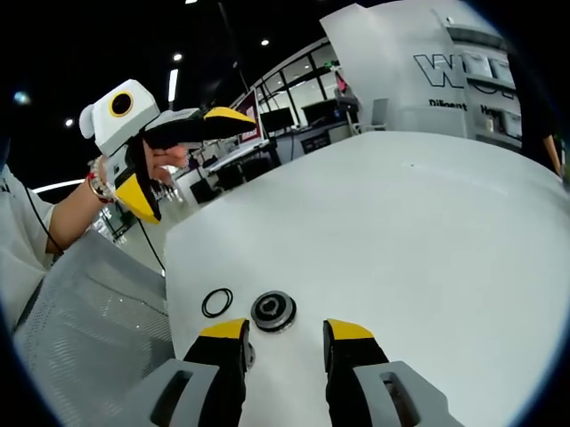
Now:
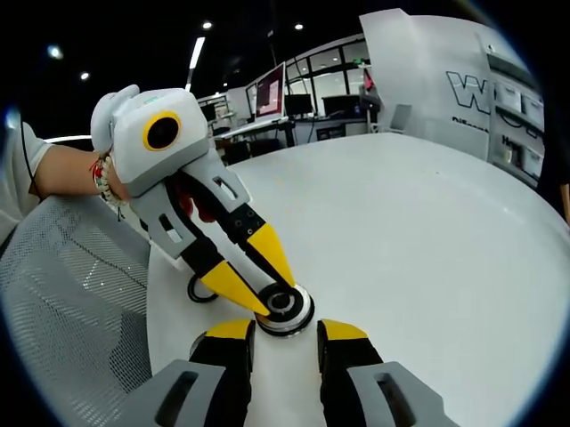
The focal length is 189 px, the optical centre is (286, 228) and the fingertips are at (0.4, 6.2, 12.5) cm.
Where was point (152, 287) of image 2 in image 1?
[173, 313]
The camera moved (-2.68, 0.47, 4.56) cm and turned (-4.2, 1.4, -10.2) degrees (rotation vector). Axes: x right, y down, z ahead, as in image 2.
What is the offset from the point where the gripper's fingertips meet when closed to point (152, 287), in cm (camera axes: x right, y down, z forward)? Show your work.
Same point in image 1: (173, 313)
Lens distortion: too large to triangulate
Estimated depth ~ 17.3 cm
Right of the camera ~ -15.8 cm
Down from the camera ~ 7.0 cm
Offset = (right, down, depth) - fingertips = (-15.8, 7.0, 17.3) - (0.4, 6.2, 12.5) = (-16.2, 0.8, 4.8) cm
Is that point where the fingertips would close? no
